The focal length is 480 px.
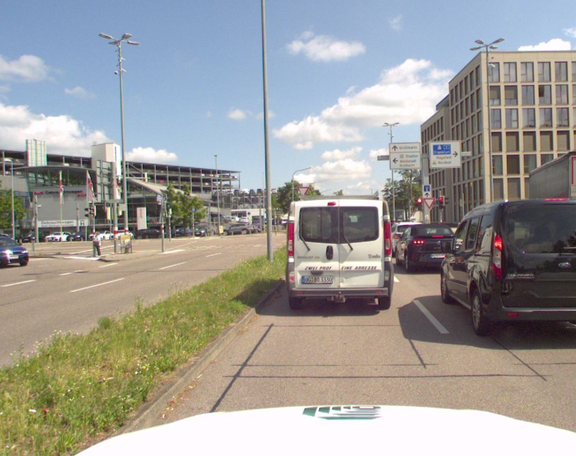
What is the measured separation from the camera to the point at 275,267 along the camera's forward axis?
14094 millimetres

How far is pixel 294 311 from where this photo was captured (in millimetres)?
8533

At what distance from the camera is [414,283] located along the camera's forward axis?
1194 cm

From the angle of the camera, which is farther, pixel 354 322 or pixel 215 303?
pixel 215 303

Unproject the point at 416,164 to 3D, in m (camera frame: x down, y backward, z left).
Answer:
(-4.17, -30.91, -8.64)

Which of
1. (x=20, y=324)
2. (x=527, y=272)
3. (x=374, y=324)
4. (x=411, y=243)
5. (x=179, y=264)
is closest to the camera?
(x=527, y=272)

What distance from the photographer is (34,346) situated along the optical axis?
658 centimetres

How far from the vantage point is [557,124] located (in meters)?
69.5

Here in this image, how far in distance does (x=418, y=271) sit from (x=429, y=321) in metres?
7.76

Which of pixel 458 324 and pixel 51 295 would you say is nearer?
pixel 458 324

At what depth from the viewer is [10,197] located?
6493 cm

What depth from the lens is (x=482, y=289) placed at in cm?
587

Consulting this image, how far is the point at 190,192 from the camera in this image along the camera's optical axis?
204 feet

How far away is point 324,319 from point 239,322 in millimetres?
1385

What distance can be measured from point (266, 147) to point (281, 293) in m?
7.08

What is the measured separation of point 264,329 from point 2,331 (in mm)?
4097

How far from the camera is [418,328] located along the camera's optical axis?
688cm

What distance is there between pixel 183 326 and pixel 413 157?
1060 inches

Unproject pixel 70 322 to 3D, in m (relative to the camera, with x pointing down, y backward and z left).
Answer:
(1.54, -8.44, 3.56)

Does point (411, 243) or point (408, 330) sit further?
point (411, 243)

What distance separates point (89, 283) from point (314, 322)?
969cm

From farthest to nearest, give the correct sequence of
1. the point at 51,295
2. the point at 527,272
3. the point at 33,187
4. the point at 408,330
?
the point at 33,187, the point at 51,295, the point at 408,330, the point at 527,272

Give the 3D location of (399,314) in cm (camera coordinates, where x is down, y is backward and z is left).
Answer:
(144, -799, -194)
